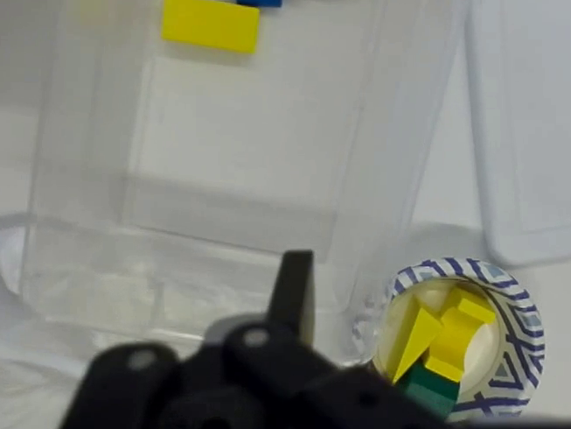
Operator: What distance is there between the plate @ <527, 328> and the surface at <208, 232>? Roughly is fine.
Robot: They're about 25 cm apart.
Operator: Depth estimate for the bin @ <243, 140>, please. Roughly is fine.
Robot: About 45 cm from the camera.
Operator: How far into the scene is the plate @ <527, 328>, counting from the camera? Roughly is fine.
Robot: I'd say 47 cm.
